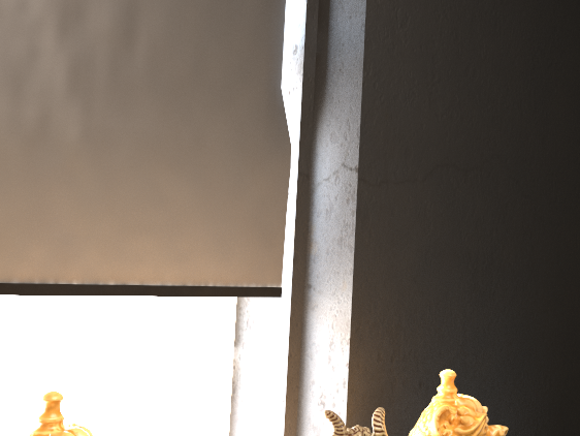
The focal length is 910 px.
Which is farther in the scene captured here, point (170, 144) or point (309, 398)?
point (309, 398)

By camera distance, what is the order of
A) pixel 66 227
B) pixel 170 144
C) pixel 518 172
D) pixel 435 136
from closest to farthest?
1. pixel 66 227
2. pixel 170 144
3. pixel 435 136
4. pixel 518 172

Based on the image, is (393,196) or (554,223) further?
(554,223)

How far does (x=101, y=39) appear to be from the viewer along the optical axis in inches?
93.8

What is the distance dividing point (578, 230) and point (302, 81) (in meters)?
1.19

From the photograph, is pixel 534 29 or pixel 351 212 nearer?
pixel 351 212

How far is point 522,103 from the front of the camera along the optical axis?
313cm

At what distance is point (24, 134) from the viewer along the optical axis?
2243mm

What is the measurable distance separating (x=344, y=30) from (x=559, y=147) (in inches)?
38.4

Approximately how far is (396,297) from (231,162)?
0.64 meters

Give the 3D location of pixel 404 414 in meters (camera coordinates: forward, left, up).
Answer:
(2.81, -0.34, -0.58)

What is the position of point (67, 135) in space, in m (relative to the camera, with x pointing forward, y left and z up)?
(2.32, 0.58, 0.21)

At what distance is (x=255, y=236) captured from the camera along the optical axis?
2.71m

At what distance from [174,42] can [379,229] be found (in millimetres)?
809

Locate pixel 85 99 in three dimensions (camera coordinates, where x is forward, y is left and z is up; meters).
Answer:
(2.35, 0.54, 0.31)

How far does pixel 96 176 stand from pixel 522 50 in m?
1.56

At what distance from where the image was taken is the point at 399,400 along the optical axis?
2793 mm

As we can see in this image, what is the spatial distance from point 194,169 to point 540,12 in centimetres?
140

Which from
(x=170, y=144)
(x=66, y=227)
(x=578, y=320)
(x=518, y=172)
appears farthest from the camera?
(x=578, y=320)

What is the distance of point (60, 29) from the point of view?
2.31 metres

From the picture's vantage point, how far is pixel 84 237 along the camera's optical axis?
7.76ft

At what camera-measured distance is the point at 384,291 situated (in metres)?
2.75

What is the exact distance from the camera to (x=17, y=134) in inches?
87.8
